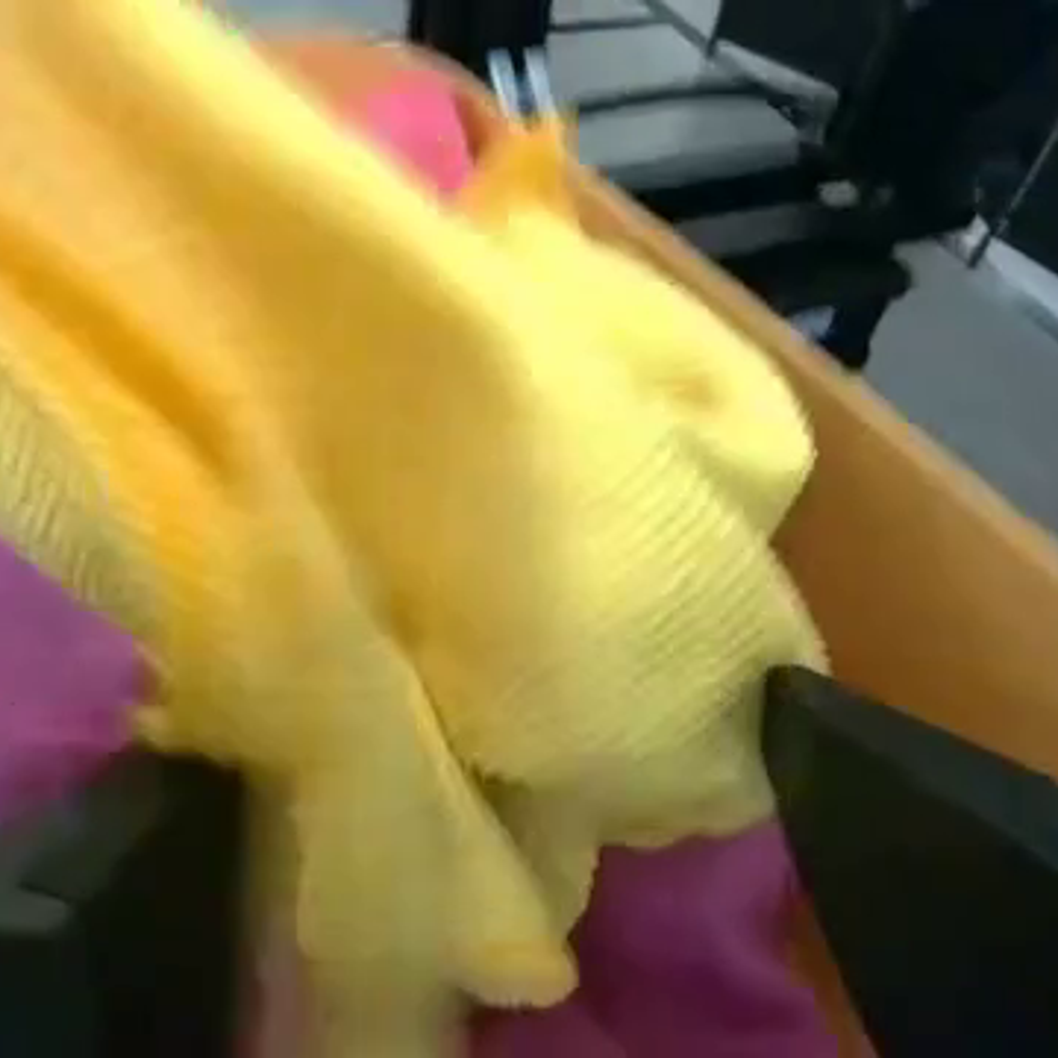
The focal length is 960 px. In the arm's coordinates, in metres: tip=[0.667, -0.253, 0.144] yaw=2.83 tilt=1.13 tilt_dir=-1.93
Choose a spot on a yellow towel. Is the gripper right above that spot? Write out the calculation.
Yellow towel: at (383, 501)
Going straight down, the gripper lands at: (534, 703)
Offset right in the image: about -0.019 m
Offset up in the image: about 0.006 m
Image right, in the arm's axes = (cos(yaw), sin(yaw)) = (cos(2.83), sin(2.83)) = (-0.952, 0.307)
Image up, in the arm's axes = (-sin(yaw), cos(yaw)) = (-0.307, -0.952)
Move = offset right * image right + offset up * image up = -0.019 * (-0.952, 0.307) + 0.006 * (-0.307, -0.952) = (0.016, -0.012) m
New position = tip + move = (0.667, -0.253) + (0.016, -0.012) = (0.683, -0.265) m
Distance to move = sqrt(0.016^2 + (-0.012)^2) = 0.02000 m
Lined up (within 0.02 m)? 0.02000 >= 0.02, so no
